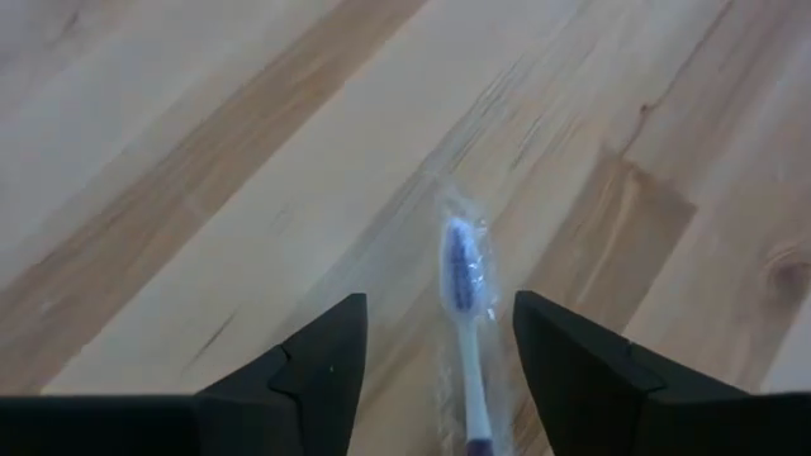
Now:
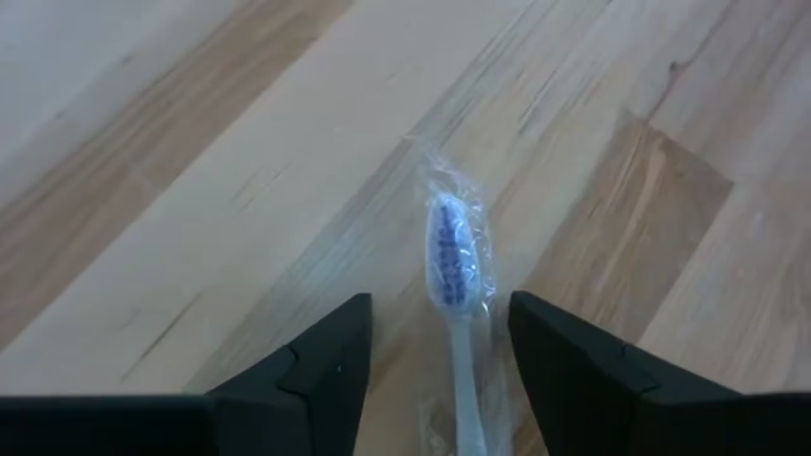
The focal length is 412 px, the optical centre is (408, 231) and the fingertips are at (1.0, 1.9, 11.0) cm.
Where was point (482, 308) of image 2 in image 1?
[488, 314]
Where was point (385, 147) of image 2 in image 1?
[399, 177]
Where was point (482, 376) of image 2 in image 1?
[487, 373]
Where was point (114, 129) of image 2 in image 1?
[170, 164]
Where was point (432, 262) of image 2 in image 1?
[446, 275]
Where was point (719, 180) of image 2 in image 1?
[684, 205]
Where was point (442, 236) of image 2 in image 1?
[454, 253]
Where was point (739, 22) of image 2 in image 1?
[699, 69]
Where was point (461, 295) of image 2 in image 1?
[470, 303]
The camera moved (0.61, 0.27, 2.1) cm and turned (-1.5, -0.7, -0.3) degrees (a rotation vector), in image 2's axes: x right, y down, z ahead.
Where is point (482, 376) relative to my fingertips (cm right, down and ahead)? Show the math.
In image 1: (487, 373)
Lens distortion: small
With the camera's turn undone = (487, 373) rotated by (1.5, 0.7, 0.3) degrees = (491, 362)
Parallax in y = 362 − 376 = -14 px
Pixels from centre = 362 − 231 = 131 px
Depth = (focal length × move down − pixels from centre × move ahead) / parallax = (412 × 0.27 − 131 × 2.1) / (-14) = (111.24 − 275.1) / (-14) = -163.86 / (-14) = 11.7 cm
Right of the camera = (x − centre x) × depth / focal length = (482 − 408) × 11.7 / 412 = 2.1 cm
Down from the camera = (y − centre y) × depth / focal length = (376 − 231) × 11.7 / 412 = 4.1 cm
From the fingertips = (right, down, depth) − fingertips = (2.1, 4.1, 11.7) − (1.0, 1.9, 11.0) = (1.1, 2.2, 0.7) cm
Between the fingers? no
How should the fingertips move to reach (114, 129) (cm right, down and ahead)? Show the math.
In image 1: (170, 164)
Lens distortion: small
With the camera's turn undone = (170, 164) rotated by (1.5, 0.7, 0.3) degrees = (176, 152)
Parallax in x = 176 − 114 = 62 px
Pixels from centre = 176 − 408 = -232 px
Depth = (focal length × move right − pixels from centre × move ahead) / parallax = (412 × 0.61 − (-232) × 2.1) / 62 = (251.32 − (-487.2)) / 62 = 738.52 / 62 = 11.9 cm
Right of the camera = (x − centre x) × depth / focal length = (114 − 408) × 11.9 / 412 = -8.5 cm
Down from the camera = (y − centre y) × depth / focal length = (129 − 231) × 11.9 / 412 = -2.9 cm
From the fingertips = (right, down, depth) − fingertips = (-8.5, -2.9, 11.9) − (1.0, 1.9, 11.0) = (-9.5, -4.8, 0.9) cm
Between the fingers? no
